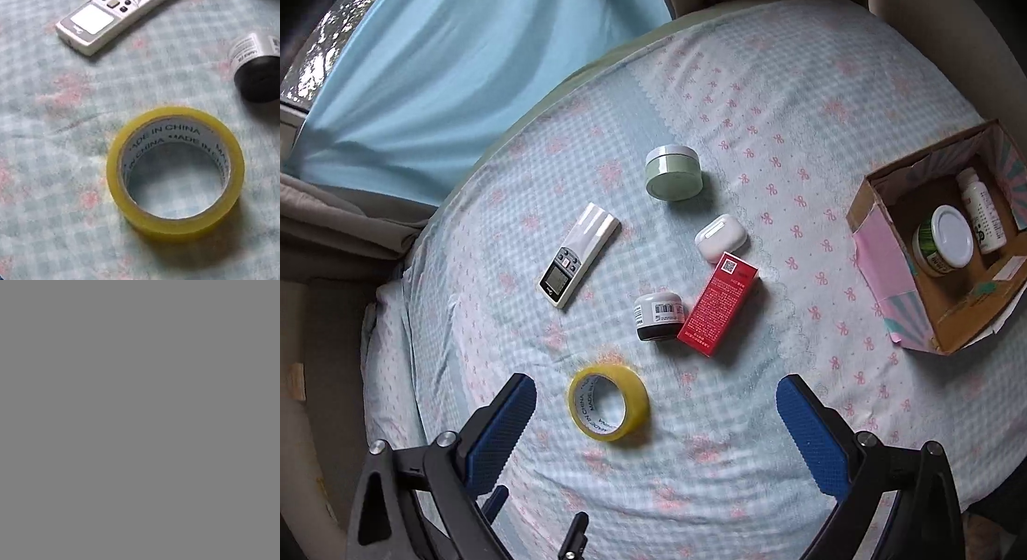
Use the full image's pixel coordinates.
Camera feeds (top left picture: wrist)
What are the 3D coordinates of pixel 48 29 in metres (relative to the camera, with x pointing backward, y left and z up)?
(-0.341, 0.100, 0.124)

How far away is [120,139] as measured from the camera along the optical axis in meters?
0.238

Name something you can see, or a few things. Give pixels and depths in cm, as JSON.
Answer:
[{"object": "white remote", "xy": [121, 7], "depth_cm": 32.6}, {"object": "yellow tape roll", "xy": [176, 173], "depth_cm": 26.3}, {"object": "small black-and-white jar", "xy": [260, 65], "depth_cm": 25.1}]

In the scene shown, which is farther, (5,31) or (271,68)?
(5,31)

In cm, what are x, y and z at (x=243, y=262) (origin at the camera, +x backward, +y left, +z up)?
(-22.5, -7.8, -9.0)

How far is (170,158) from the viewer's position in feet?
0.883

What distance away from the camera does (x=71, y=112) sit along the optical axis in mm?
294

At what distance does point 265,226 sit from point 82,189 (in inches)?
5.88

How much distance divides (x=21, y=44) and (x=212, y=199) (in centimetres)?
25.8

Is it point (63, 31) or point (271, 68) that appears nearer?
point (271, 68)

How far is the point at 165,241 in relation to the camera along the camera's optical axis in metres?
0.232

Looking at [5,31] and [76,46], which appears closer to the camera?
[76,46]

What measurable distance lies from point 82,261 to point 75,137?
4.19 inches

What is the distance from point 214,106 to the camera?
285 millimetres

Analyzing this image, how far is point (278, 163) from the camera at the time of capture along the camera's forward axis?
10.19 inches

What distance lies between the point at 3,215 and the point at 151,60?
196 mm

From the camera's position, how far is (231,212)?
24.3 cm

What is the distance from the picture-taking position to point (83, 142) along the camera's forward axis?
281mm
